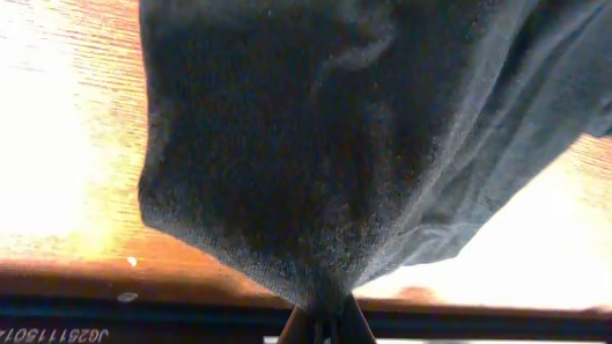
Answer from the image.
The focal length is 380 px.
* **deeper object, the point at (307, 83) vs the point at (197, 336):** The point at (197, 336)
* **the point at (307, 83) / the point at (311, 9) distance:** 2.5 cm
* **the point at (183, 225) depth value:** 14.2 cm
